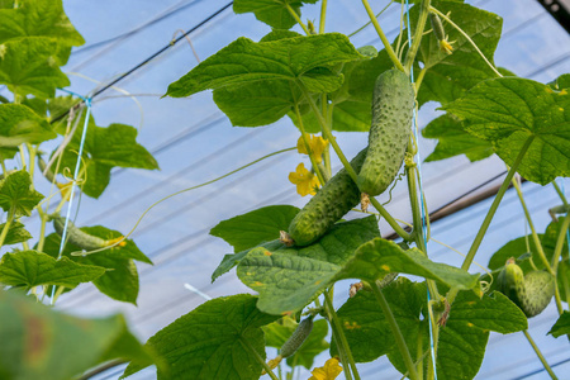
Width of the cucumber seen at (388, 132) please.
Answer:
around 1.2in
Width of the green stem seen at (490, 215) please.
Answer:
around 0.2in
Longest side of the green stem seen at (490, 215) — how long?
Answer:
around 6.1in
